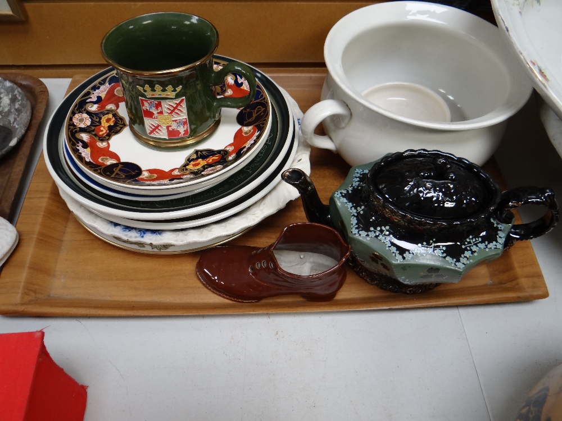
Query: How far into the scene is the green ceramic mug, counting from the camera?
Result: Measured from the camera, the green ceramic mug is 47.2cm away.
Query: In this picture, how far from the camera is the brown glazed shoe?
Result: The photo places the brown glazed shoe at a depth of 46.8cm.
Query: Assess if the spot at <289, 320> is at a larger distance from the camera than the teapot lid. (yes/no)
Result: Yes.
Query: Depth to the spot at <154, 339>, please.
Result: The distance from the camera to the spot at <154, 339> is 49.8cm.
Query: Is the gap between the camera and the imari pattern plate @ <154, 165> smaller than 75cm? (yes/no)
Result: Yes.
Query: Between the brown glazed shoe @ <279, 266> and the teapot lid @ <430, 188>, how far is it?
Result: The vector from the teapot lid @ <430, 188> to the brown glazed shoe @ <279, 266> has a length of 12.9cm.
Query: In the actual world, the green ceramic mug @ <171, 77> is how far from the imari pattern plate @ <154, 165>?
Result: Straight-line distance, the green ceramic mug @ <171, 77> to the imari pattern plate @ <154, 165>: 7.8cm.
